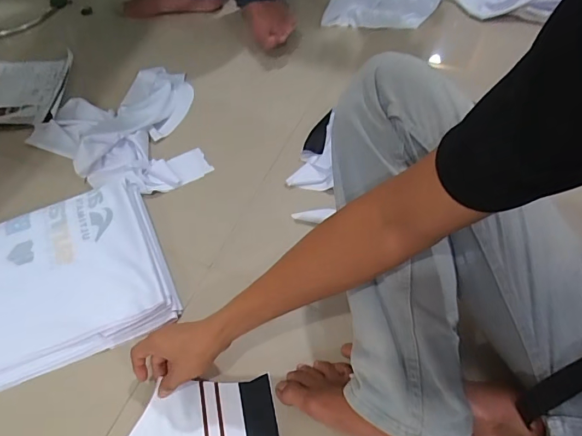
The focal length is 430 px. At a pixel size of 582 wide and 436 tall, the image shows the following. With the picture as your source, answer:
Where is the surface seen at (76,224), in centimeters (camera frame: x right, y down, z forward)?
(-36.0, 1.2, 70.2)

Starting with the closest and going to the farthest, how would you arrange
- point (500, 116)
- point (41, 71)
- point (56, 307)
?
point (500, 116), point (56, 307), point (41, 71)

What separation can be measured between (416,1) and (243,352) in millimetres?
1010

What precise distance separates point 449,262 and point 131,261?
17.82 inches

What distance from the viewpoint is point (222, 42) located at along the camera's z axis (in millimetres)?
1147

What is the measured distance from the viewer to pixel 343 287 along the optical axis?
45.3 centimetres

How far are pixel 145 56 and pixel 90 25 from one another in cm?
17.2

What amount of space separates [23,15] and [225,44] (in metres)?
0.609

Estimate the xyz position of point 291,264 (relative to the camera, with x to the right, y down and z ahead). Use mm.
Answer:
(-1, 52, 467)

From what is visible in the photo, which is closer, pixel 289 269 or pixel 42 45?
pixel 289 269

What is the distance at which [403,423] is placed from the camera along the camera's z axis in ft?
1.430

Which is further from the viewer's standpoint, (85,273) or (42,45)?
(42,45)

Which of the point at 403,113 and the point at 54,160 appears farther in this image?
the point at 54,160

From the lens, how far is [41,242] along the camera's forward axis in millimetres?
680

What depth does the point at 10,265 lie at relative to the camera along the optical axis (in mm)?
654

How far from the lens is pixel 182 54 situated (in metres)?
1.153

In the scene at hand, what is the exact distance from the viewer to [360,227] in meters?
0.413

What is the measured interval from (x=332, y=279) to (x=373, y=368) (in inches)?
4.34

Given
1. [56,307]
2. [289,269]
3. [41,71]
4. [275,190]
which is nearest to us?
[289,269]

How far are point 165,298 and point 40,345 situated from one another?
192 millimetres

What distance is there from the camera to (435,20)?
1128mm

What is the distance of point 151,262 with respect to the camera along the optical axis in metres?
0.648

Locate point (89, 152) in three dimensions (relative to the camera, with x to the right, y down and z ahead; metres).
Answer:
(-0.366, -0.117, 0.774)
